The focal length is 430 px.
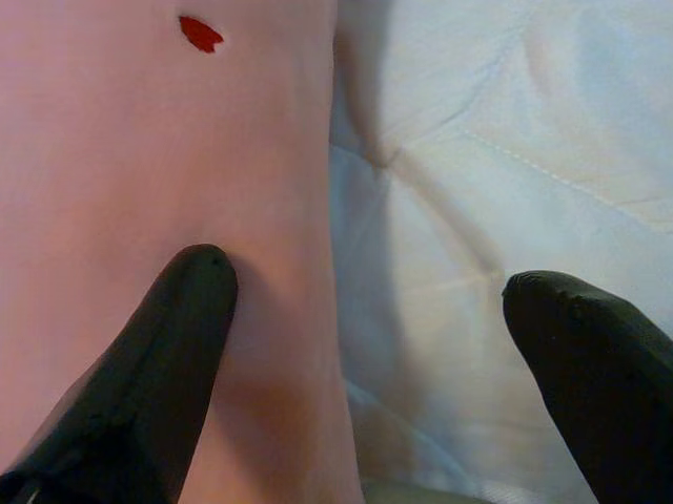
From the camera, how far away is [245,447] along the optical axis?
0.098m

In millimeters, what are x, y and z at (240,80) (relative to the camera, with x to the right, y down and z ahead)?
(-24, -43, 109)

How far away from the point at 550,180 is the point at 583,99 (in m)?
0.029

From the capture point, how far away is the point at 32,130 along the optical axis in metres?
0.105

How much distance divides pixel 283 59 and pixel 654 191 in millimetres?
124

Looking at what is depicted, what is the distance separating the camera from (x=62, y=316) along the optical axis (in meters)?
0.103

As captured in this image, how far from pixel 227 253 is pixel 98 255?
0.031 metres

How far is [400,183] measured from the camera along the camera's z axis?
168mm

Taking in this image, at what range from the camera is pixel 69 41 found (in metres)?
0.105

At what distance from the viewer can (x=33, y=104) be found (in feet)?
0.347

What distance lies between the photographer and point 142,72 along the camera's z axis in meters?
0.106

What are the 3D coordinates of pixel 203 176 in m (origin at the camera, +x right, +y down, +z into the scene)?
(-0.032, -0.018, 0.105)

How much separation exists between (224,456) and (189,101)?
8.5cm

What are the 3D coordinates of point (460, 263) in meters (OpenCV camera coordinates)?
(0.044, 0.004, 0.152)

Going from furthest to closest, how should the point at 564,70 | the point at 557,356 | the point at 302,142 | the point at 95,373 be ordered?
the point at 564,70
the point at 302,142
the point at 557,356
the point at 95,373

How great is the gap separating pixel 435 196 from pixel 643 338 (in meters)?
0.100

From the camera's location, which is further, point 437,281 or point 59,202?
point 437,281

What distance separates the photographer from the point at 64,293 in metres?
0.103

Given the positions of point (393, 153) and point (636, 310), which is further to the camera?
point (393, 153)

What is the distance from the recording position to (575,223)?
147 mm

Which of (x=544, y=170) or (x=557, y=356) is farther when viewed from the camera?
(x=544, y=170)

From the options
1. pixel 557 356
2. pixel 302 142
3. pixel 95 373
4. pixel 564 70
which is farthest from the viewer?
pixel 564 70
